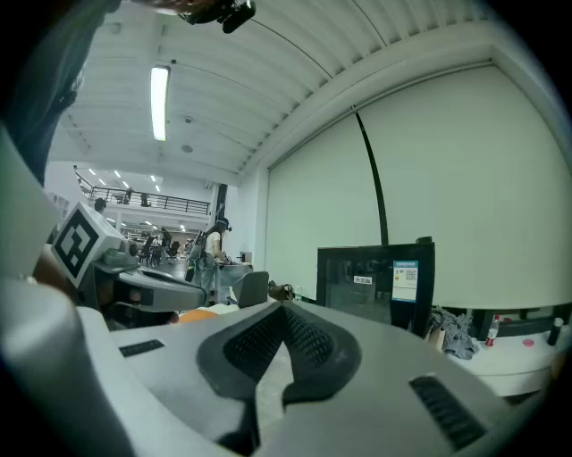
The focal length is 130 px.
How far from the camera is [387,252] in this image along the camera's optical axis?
322 mm

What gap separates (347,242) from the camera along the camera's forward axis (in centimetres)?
115.6

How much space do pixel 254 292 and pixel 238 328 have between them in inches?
59.94

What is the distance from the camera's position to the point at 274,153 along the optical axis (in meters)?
2.054

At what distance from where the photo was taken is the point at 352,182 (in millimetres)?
1172

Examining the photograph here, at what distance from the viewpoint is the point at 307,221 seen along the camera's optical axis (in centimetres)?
158.0

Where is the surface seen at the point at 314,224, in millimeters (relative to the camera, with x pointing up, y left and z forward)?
(73, -313, 1487)

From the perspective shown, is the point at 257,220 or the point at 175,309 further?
the point at 257,220

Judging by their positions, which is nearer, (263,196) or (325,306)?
(325,306)

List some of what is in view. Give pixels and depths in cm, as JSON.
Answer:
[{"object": "fridge", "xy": [378, 280], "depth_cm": 33.1}]

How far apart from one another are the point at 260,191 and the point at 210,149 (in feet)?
4.389

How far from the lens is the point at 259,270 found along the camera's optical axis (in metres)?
2.152

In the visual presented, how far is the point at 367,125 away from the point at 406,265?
1.496 metres

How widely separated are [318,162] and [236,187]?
2.491 meters

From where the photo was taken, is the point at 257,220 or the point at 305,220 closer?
the point at 305,220

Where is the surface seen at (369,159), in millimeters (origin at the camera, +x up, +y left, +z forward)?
(662, -768, 1044)

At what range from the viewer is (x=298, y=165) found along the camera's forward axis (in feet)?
5.929

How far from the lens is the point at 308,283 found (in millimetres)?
1431
